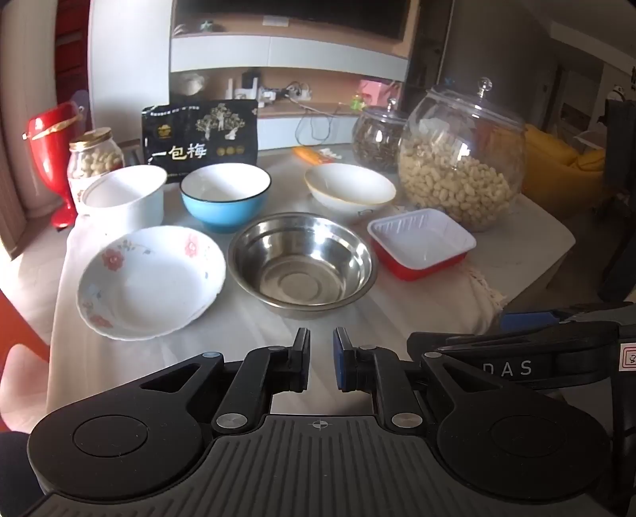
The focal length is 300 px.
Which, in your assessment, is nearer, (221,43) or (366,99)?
(221,43)

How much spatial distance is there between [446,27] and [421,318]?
279.3 cm

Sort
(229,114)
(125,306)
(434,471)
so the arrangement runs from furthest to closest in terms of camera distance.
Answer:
(229,114) → (125,306) → (434,471)

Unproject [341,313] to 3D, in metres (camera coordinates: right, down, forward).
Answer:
(0.026, 0.060, 0.346)

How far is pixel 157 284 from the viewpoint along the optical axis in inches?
12.94

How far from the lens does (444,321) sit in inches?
13.85

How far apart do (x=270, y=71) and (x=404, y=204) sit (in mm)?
1776

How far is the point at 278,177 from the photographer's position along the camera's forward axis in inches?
23.62

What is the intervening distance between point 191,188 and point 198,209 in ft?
0.233

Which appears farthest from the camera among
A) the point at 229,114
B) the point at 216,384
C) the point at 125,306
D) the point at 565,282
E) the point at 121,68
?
the point at 565,282

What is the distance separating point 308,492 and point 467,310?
0.390 m

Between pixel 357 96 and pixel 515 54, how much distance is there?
2800mm

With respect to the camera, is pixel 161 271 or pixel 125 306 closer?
pixel 125 306

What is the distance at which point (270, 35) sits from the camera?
52.67 inches

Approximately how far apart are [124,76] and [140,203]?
4.396 feet

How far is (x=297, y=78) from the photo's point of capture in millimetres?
1892

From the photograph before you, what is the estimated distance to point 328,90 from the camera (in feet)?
6.667

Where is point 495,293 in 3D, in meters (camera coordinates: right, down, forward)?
(0.273, 0.048, 0.402)

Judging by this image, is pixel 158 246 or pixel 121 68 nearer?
pixel 158 246

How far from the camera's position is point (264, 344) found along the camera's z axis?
30.0 cm

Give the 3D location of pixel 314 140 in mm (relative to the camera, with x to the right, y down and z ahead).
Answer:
(-31, -844, 1957)

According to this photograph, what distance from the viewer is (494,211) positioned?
19.01 inches

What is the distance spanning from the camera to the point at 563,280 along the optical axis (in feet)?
3.995
